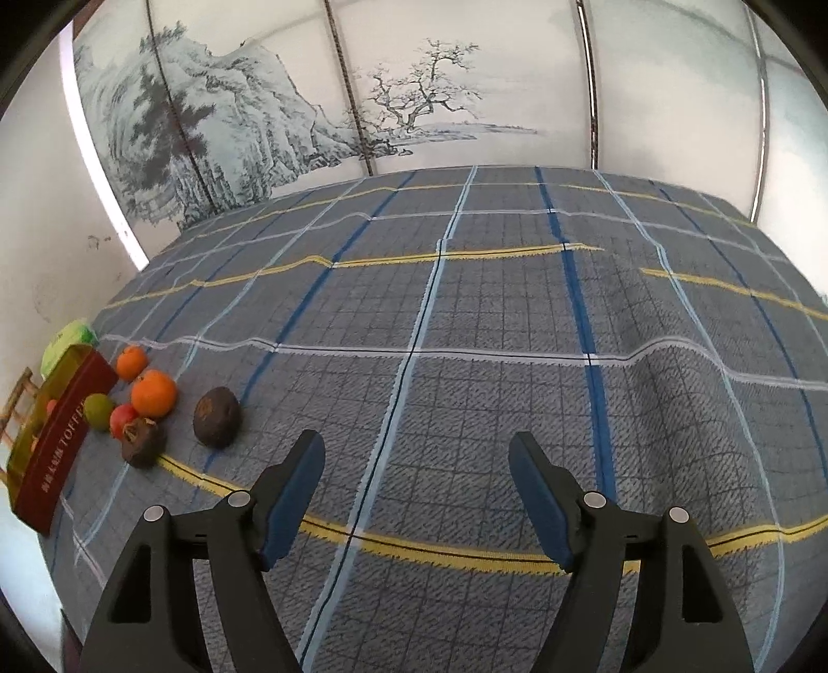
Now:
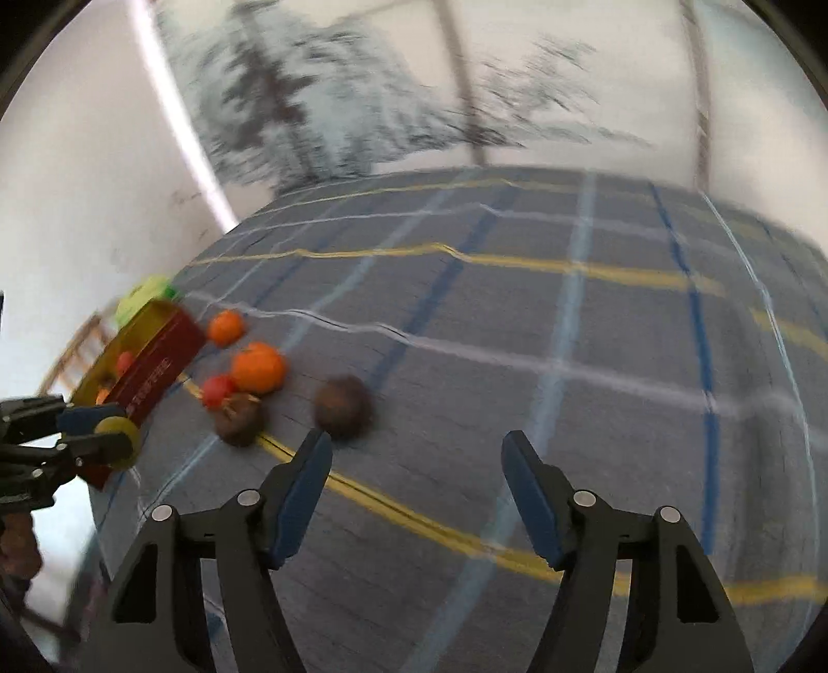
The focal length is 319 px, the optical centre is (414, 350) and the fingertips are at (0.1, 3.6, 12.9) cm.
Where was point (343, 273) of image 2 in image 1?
[230, 296]
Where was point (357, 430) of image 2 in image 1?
[232, 437]
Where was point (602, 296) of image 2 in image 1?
[468, 278]
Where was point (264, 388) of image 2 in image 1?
[159, 411]
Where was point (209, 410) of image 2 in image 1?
[116, 438]
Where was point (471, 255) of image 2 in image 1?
[340, 262]
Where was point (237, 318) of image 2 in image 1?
[140, 352]
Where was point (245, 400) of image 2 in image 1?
[142, 424]
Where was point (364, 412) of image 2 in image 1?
[236, 420]
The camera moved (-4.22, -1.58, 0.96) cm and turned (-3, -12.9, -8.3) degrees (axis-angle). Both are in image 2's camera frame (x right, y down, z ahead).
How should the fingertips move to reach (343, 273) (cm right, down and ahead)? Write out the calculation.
Same point in image 1: (230, 296)
Lens distortion: too large to triangulate
Depth by eye ≈ 31.6 cm
Right of the camera ≈ -7.3 cm
Down from the camera ≈ -8.0 cm
Offset = (right, down, depth) - fingertips = (-7.3, -8.0, 31.6) - (0.1, 3.6, 12.9) = (-7.4, -11.6, 18.7) cm
Between the fingers? no
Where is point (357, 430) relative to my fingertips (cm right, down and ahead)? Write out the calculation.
Same point in image 1: (232, 437)
Lens distortion: too large to triangulate
Depth by eye ≈ 16.8 cm
Right of the camera = (x - centre x) · depth / focal length = (357 - 414) · 16.8 / 319 = -3.0 cm
Down from the camera = (y - centre y) · depth / focal length = (430 - 350) · 16.8 / 319 = 4.2 cm
Offset = (right, down, depth) - fingertips = (-3.0, 4.2, 16.8) - (0.1, 3.6, 12.9) = (-3.1, 0.6, 3.9) cm
Between the fingers? no
